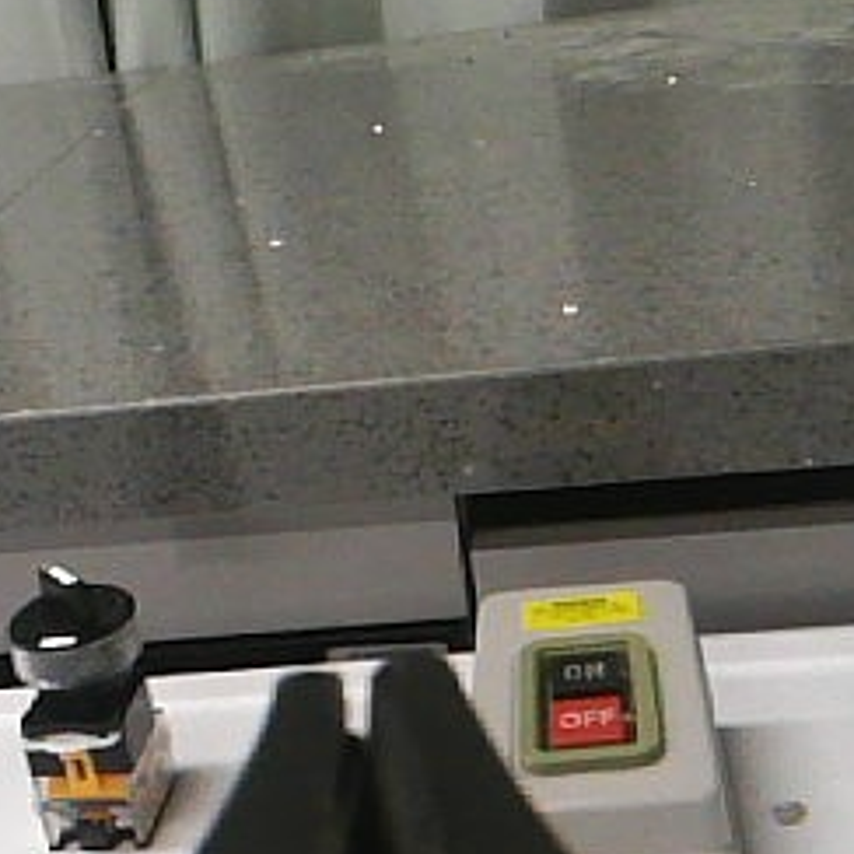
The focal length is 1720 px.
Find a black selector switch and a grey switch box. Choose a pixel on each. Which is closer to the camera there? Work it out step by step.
Black selector switch: at (78, 712), depth ≈ 45.4 cm
Grey switch box: at (607, 810), depth ≈ 37.6 cm
Compare the depths: 37.6 < 45.4
Closer: grey switch box
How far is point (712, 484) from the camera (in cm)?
51.9
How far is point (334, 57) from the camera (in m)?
1.078
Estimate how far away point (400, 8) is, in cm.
114.8
